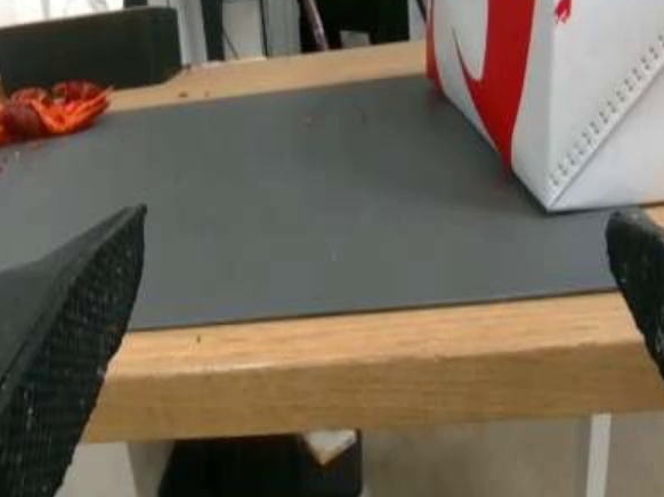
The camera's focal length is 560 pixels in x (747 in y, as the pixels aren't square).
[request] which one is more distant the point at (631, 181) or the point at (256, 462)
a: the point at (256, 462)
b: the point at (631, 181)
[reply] a
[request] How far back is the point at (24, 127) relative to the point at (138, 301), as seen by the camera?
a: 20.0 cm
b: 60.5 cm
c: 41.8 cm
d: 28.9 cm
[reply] d
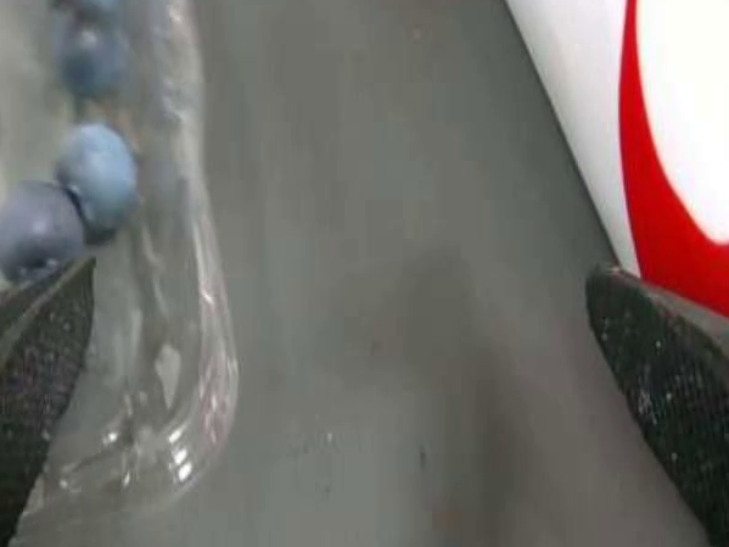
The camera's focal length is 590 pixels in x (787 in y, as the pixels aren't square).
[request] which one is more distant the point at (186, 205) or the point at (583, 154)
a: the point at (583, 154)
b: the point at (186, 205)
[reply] a
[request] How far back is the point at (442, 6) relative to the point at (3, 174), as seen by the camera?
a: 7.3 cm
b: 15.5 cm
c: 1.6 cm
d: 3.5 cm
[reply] a
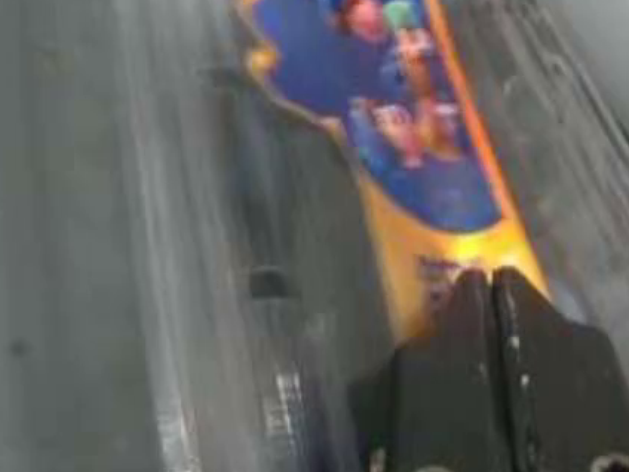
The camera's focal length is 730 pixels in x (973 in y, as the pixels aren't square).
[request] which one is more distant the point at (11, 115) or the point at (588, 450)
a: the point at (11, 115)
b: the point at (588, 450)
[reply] a
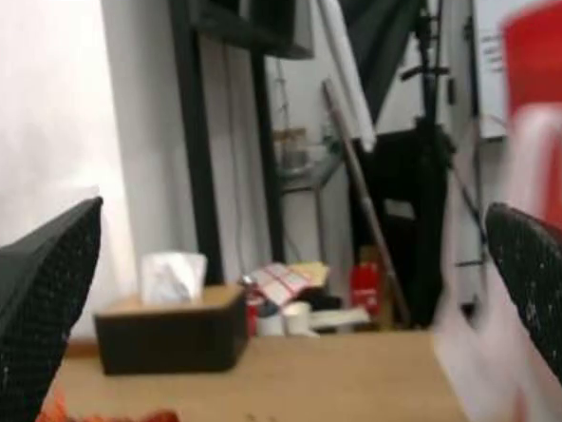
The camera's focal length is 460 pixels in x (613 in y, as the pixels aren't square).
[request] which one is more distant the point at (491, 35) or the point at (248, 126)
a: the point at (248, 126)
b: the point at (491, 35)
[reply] b
